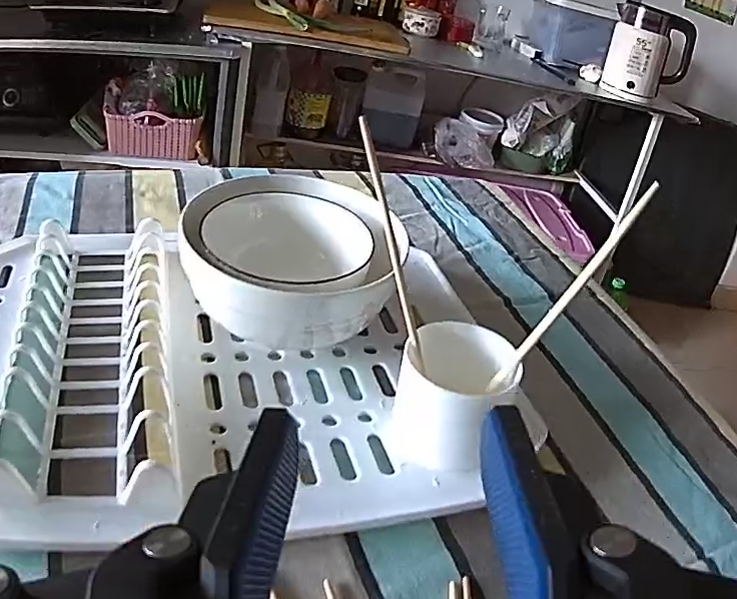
Point (602, 33) and point (44, 73) differ in depth, and the closer of them is point (44, 73).
The image puts point (501, 46) at a depth of 1.54 m.
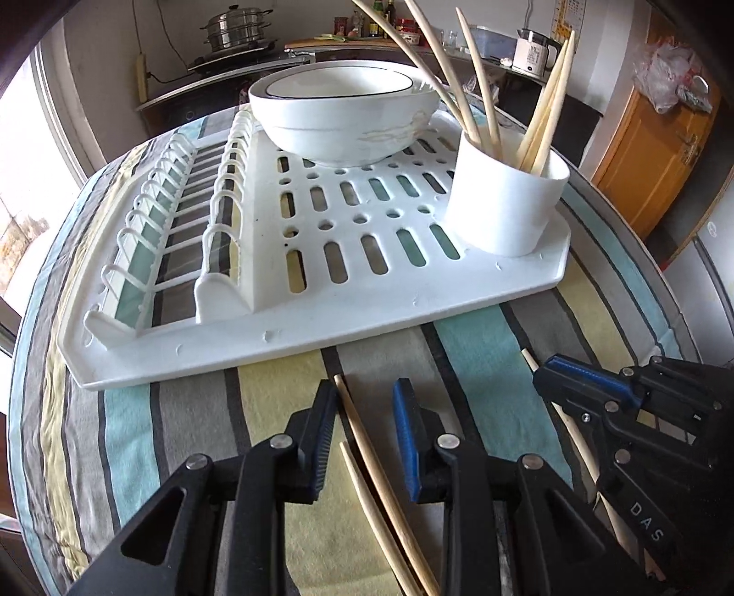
Point (341, 115) and point (132, 424) differ in depth, and the closer of them is point (132, 424).
The image puts point (328, 281) at a depth of 0.15 m.
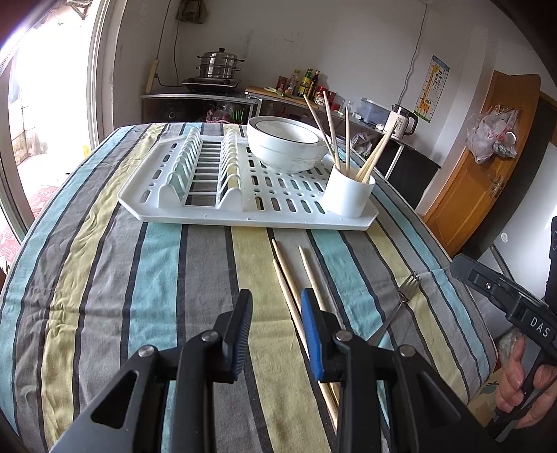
Point (136, 215) and point (353, 137) differ in depth, and the closer of them is point (136, 215).
The image puts point (267, 260) at a depth of 0.23 m.
